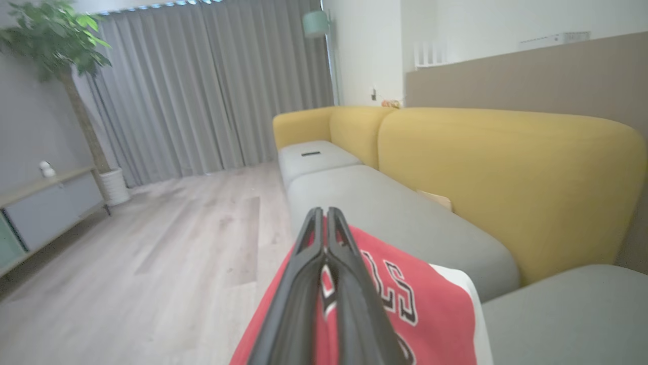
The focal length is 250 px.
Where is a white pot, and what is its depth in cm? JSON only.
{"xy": [113, 181], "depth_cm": 260.9}
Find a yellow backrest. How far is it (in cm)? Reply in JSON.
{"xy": [536, 173], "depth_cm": 65.1}
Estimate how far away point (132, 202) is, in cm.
274.2
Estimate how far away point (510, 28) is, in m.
1.19
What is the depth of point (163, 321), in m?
1.07
